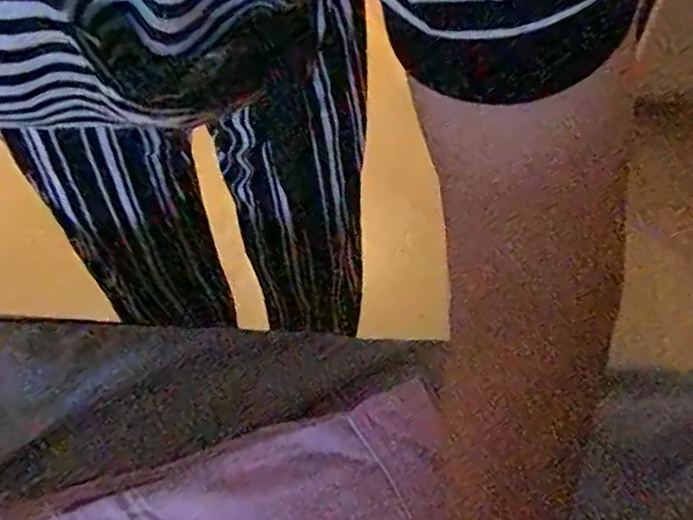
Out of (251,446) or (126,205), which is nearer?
(251,446)

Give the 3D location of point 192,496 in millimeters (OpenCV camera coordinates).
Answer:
(-100, 156, 428)

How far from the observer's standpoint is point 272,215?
623mm

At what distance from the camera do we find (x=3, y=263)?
67.24 inches

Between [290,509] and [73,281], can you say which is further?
[73,281]

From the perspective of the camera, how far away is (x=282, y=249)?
2.127ft

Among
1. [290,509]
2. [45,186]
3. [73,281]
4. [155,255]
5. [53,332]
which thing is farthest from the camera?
[73,281]

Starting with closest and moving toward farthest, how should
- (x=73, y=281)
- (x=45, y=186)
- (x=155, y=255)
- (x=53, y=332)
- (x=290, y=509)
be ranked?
(x=290, y=509) < (x=53, y=332) < (x=45, y=186) < (x=155, y=255) < (x=73, y=281)

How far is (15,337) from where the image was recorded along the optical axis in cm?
53.2

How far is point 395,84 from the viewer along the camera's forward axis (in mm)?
948

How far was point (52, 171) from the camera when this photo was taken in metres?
0.586

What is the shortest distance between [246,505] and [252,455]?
3.2 cm

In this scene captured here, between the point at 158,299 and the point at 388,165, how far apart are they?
1.384 feet

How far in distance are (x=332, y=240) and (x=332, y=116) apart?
0.143 metres

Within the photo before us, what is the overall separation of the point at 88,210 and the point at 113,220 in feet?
0.078

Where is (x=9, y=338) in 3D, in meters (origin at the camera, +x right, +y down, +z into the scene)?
(-0.263, 0.062, 0.532)

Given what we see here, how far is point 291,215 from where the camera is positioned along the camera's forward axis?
608mm

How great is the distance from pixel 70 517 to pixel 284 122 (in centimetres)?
32.4

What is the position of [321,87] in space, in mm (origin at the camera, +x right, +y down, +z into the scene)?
(-18, -139, 523)

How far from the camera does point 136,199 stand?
62.8 centimetres

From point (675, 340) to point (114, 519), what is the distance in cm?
48.7

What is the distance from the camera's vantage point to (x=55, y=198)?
0.615 meters
